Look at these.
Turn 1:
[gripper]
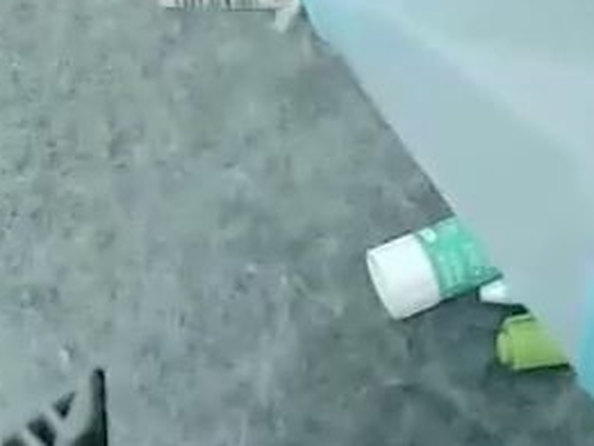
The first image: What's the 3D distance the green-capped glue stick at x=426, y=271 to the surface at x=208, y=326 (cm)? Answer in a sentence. The 3D distance between the green-capped glue stick at x=426, y=271 and the surface at x=208, y=326 comes to 5.7 centimetres.
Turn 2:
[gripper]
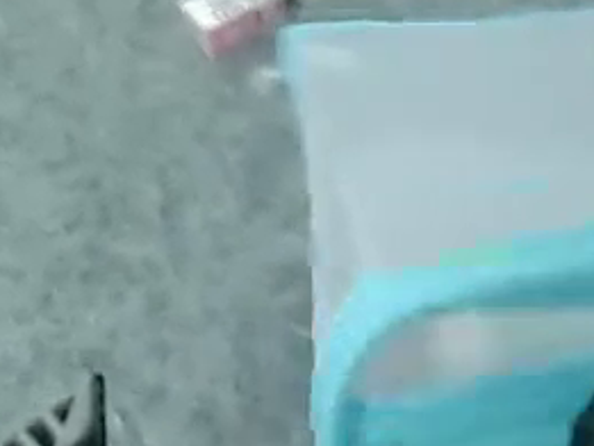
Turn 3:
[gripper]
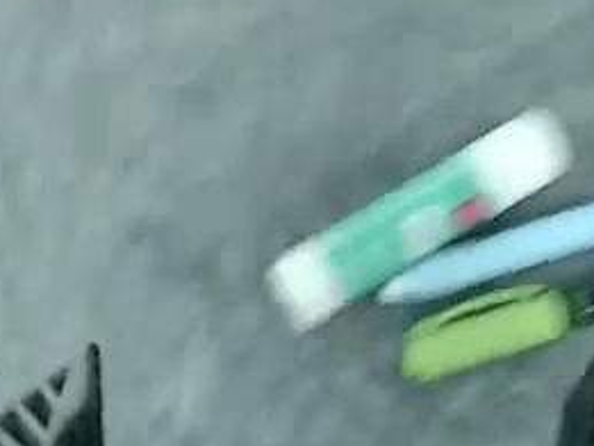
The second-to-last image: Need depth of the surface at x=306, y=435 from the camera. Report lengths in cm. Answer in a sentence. The distance from the camera to the surface at x=306, y=435 comes out to 25.2 centimetres.
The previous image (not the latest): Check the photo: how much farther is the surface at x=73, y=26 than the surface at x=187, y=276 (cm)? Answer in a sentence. The surface at x=73, y=26 sits deeper in the scene than the surface at x=187, y=276, by 4.7 centimetres.
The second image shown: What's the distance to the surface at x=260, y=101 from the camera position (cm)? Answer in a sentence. The distance from the camera to the surface at x=260, y=101 is 30.1 centimetres.
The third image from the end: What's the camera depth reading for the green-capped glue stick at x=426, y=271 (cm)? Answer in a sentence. The z-distance from the camera to the green-capped glue stick at x=426, y=271 is 26.0 centimetres.
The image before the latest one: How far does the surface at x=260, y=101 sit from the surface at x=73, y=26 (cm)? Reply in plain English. Straight-line distance, the surface at x=73, y=26 to the surface at x=260, y=101: 7.0 centimetres.
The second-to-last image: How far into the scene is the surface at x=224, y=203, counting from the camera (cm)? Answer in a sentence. From the lens, the surface at x=224, y=203 is about 28.6 centimetres away.
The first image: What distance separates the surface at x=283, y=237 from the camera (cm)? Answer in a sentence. Along the camera's viewing axis, the surface at x=283, y=237 is 27.3 centimetres out.
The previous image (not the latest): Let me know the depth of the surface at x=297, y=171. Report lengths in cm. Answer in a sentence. Measured from the camera, the surface at x=297, y=171 is 28.8 centimetres away.
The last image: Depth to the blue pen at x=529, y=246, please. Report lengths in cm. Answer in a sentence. The blue pen at x=529, y=246 has a depth from the camera of 26.9 centimetres.
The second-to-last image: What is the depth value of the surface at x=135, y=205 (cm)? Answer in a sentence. The surface at x=135, y=205 sits 29.0 centimetres from the camera.
